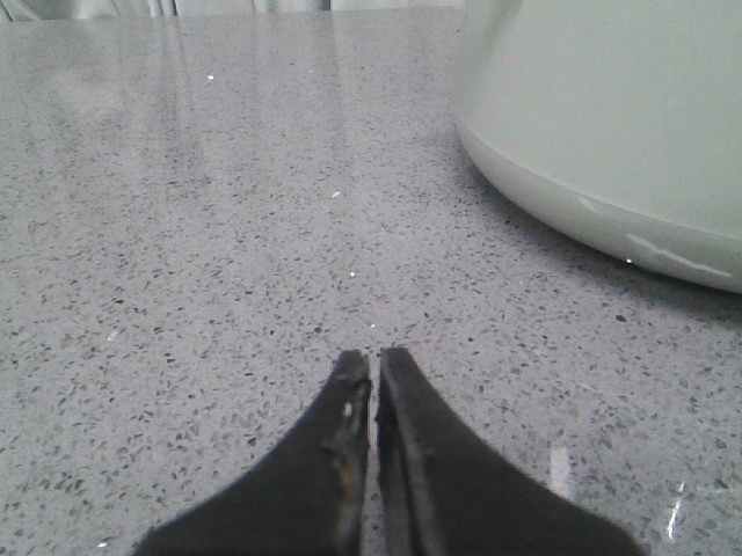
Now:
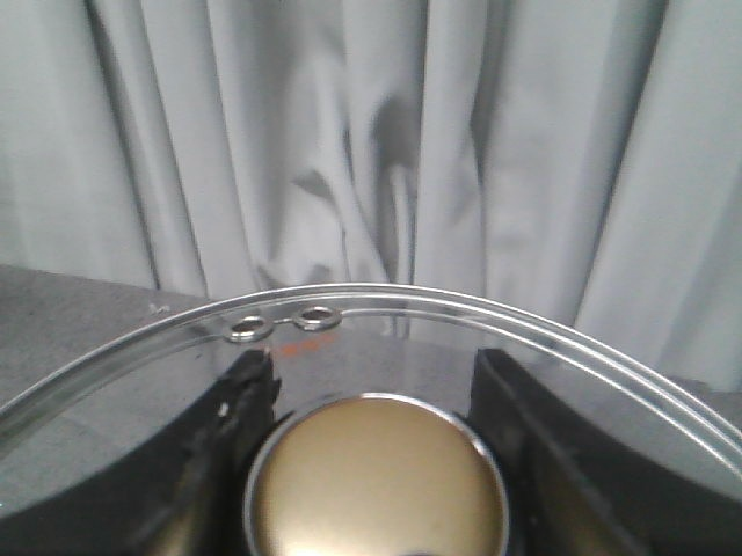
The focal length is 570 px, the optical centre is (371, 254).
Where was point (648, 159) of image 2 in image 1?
out of view
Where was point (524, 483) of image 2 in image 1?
on the gripper
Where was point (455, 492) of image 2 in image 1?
out of view
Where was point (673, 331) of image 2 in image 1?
out of view
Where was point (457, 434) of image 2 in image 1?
moved
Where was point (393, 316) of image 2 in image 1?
out of view
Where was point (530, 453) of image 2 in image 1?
on the gripper
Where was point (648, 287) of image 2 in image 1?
out of view
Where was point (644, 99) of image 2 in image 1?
out of view
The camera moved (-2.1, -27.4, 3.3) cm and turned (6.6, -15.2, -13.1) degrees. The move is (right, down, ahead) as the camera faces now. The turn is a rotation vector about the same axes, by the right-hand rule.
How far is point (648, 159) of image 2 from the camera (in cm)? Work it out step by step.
Same point in image 1: out of view, so can't triangulate
Depth ≈ 45.7 cm
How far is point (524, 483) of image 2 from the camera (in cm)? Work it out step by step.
Same point in image 1: it moves with the camera, so can't triangulate
Depth ≈ 8.6 cm
